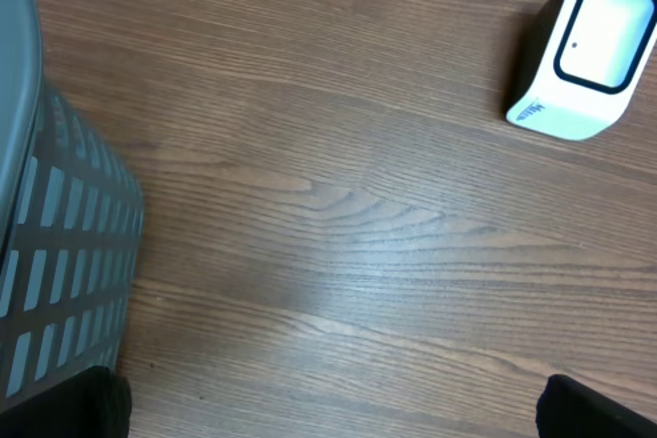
1. What horizontal-and-vertical displacement aligns the gripper with the grey slatted basket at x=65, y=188, in inches? Reply in plain English.
4.8in to the left and 0.2in up to line up with the grey slatted basket.
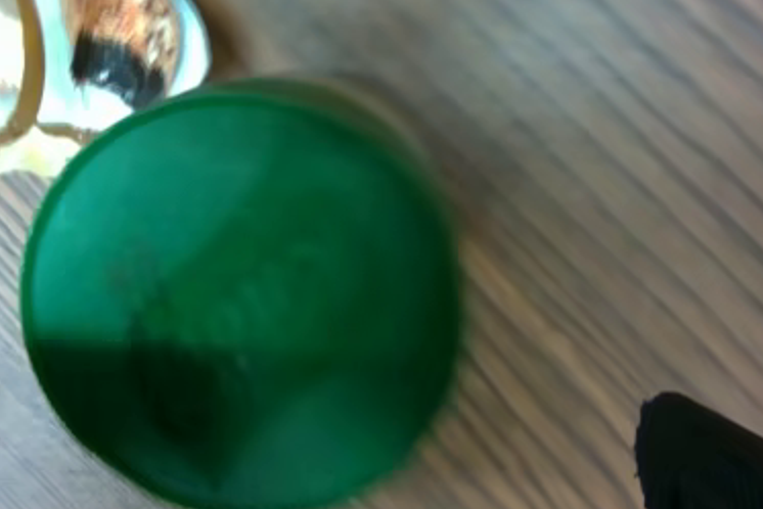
2. What horizontal-and-vertical displacement aligns the gripper with the green-lidded jar, in inches? Reply in plain English.
0.4in to the left and 0.5in up to line up with the green-lidded jar.
